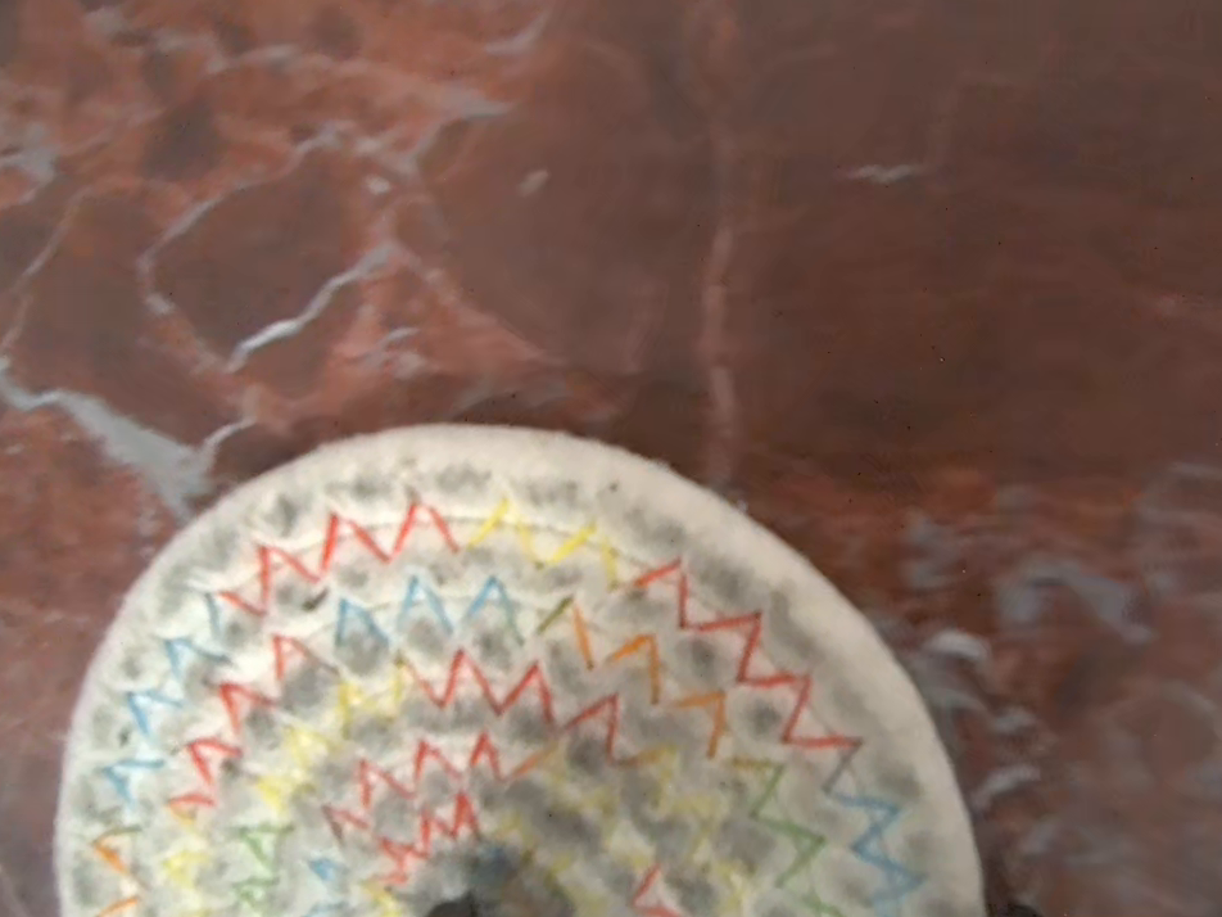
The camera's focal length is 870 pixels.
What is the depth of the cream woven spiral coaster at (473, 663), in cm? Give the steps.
Physical span ~ 10.2 cm
Edges: (58, 819), (965, 819)
Span in the image = 965 - 58 = 907 px
Depth = focal length * physical span / span in the image = 870 * 10.2 / 907 = 9.8 cm
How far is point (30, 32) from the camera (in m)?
0.094
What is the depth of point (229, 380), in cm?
9.7
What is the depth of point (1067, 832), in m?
0.093
